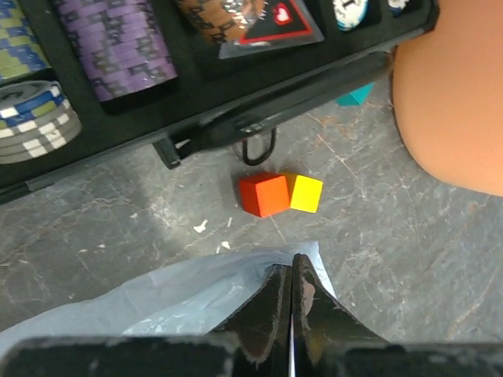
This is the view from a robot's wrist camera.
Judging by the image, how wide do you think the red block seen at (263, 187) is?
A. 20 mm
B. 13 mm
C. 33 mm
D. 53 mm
C

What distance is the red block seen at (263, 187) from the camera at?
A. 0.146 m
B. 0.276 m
B

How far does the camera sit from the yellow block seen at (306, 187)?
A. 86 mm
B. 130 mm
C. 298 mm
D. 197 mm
C

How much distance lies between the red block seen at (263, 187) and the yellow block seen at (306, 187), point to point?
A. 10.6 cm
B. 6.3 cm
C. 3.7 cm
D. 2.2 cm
C

